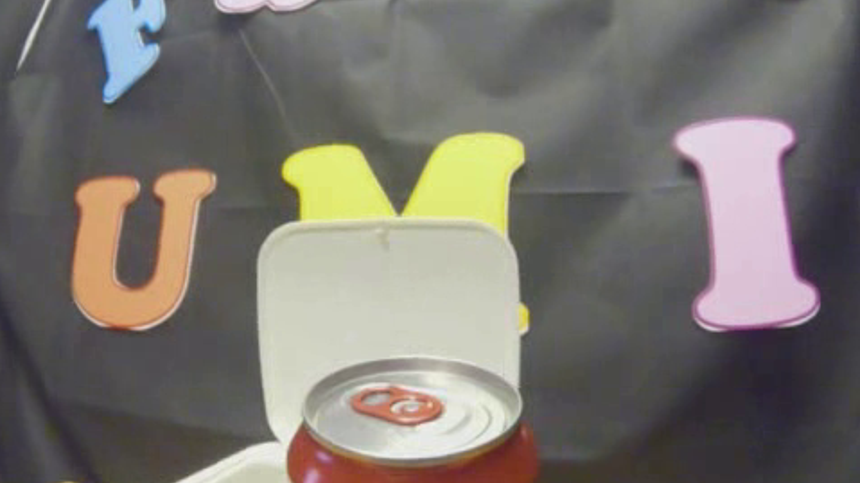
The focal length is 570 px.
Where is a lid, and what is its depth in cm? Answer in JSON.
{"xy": [383, 288], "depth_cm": 40.6}
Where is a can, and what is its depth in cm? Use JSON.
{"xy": [413, 453], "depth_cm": 10.9}
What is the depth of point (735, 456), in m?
0.639
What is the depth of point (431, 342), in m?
0.402
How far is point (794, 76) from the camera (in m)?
0.619
